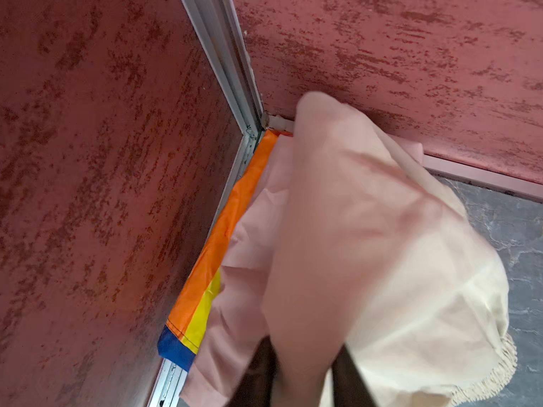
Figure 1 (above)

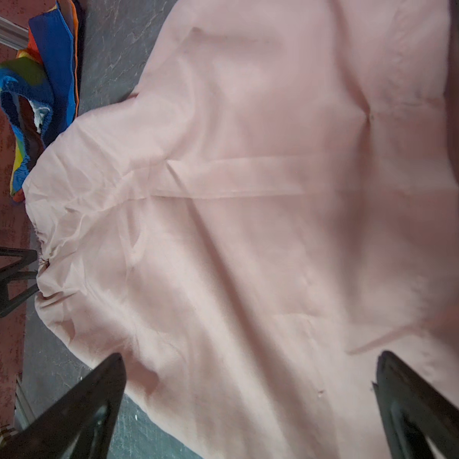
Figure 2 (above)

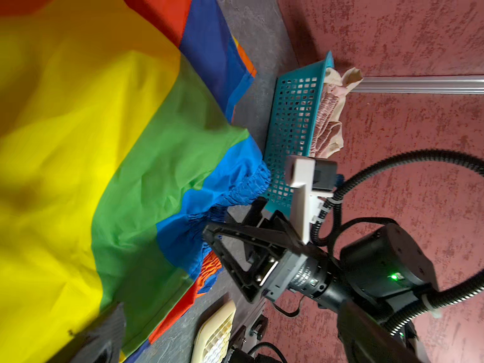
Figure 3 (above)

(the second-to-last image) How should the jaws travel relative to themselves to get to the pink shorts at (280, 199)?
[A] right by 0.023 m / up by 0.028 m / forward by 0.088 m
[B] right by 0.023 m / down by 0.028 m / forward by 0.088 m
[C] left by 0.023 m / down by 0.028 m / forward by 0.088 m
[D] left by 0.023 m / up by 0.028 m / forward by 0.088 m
A
